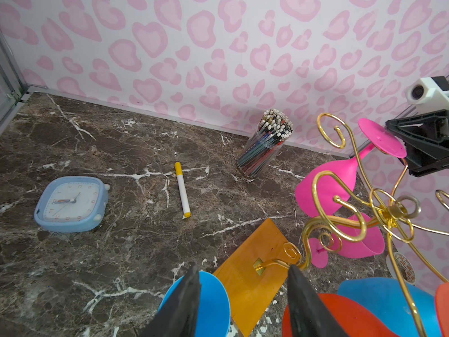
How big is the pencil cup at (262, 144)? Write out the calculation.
Actual size ≈ 20.0 cm
Edges: (242, 173), (284, 114)
Size in pixels = √((284 - 242)² + (173 - 114)²) = 72 px
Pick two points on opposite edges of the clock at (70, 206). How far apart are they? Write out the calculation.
Actual size ≈ 9.6 cm
Edges: (67, 232), (75, 176)
Size in pixels = √((75 - 67)² + (232 - 176)²) = 57 px
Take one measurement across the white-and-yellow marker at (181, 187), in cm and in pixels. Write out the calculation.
Actual size ≈ 13.8 cm
Edges: (177, 162), (187, 217)
Size in pixels = √((187 - 177)² + (217 - 162)²) = 56 px
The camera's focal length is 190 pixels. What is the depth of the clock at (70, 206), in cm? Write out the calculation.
Distance from the camera = focal length × actual size / size in pixels = 190 × 9.6 / 57 = 32.0 cm
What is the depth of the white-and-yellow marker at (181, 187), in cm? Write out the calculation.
Distance from the camera = focal length × actual size / size in pixels = 190 × 13.8 / 56 = 46.8 cm
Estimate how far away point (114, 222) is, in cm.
37.9
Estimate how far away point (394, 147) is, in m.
0.265
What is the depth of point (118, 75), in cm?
49.1
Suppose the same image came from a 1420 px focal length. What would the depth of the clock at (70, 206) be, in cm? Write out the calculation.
Distance from the camera = focal length × actual size / size in pixels = 1420 × 9.6 / 57 = 239.2 cm
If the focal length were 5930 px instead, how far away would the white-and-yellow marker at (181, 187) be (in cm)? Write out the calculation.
Distance from the camera = focal length × actual size / size in pixels = 5930 × 13.8 / 56 = 1461.3 cm
